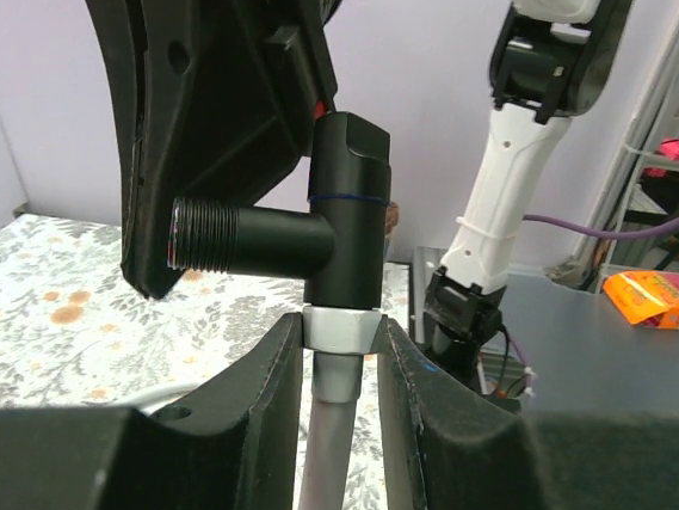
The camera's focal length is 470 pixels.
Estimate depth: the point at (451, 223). 835 mm
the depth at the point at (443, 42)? 683 mm
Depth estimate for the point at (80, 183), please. 864 mm
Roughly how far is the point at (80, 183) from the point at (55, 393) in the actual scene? 471 mm
